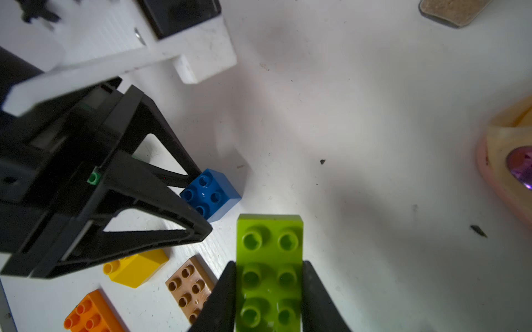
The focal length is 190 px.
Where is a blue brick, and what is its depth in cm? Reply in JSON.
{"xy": [211, 195], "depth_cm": 14.7}
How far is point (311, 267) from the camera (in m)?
0.09
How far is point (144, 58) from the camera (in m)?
0.07
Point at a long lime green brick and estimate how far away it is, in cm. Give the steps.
Position in the image: (268, 234)
Endpoints: (237, 273), (301, 274)
Apparent size = √((301 - 237)² + (274 - 273)²) = 64 px
Actual size ≈ 2.8 cm
Distance = focal length · actual size / apparent size = 190 · 2.8 / 64 = 8.3 cm
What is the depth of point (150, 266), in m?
0.17
